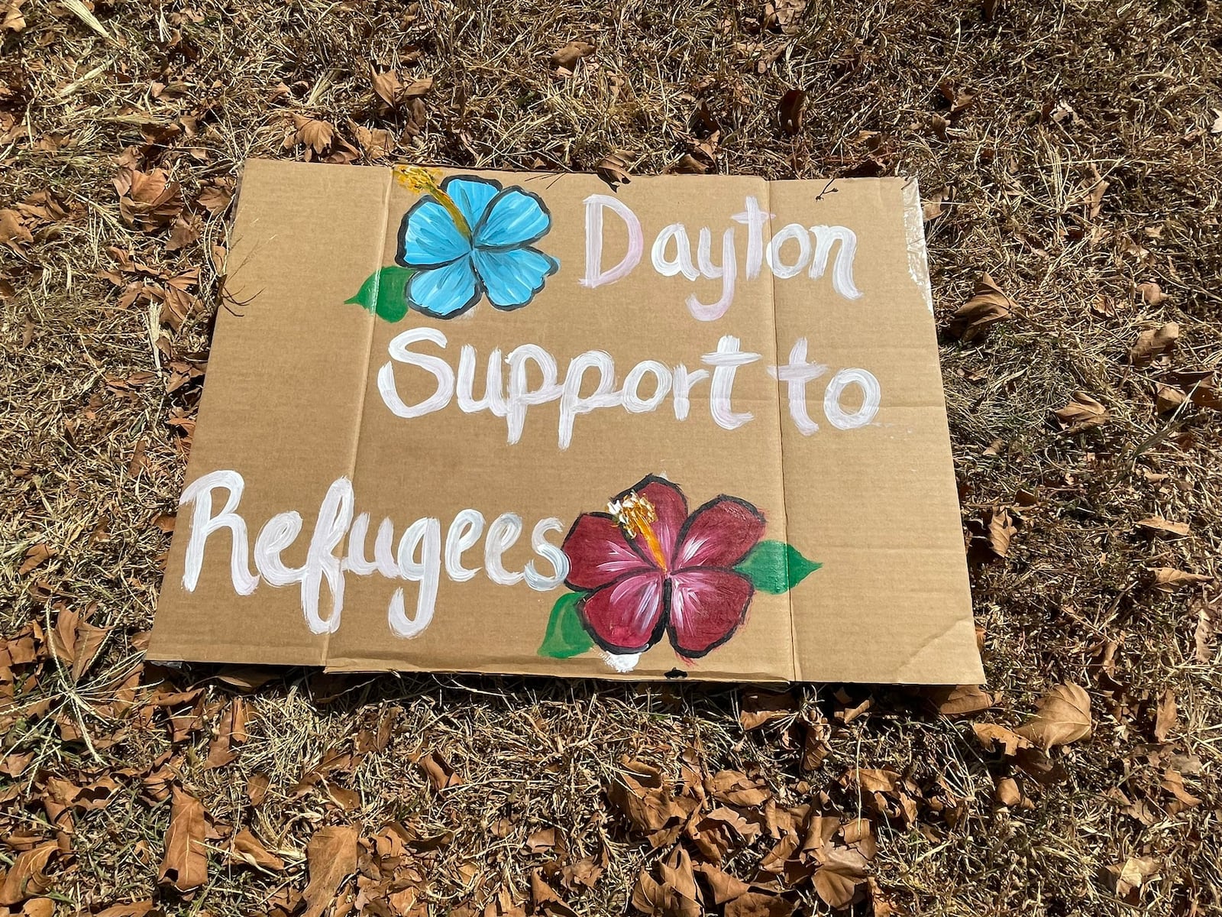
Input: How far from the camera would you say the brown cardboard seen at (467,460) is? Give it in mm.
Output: Close to 805 mm.
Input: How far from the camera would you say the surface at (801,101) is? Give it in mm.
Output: Close to 929 mm.
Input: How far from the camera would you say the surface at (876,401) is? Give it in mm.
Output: Close to 827 mm.
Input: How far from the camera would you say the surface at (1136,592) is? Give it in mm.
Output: Close to 836 mm.
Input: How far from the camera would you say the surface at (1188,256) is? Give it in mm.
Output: Close to 925 mm.
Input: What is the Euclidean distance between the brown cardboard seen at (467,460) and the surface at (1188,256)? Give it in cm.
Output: Just about 84.3 cm.
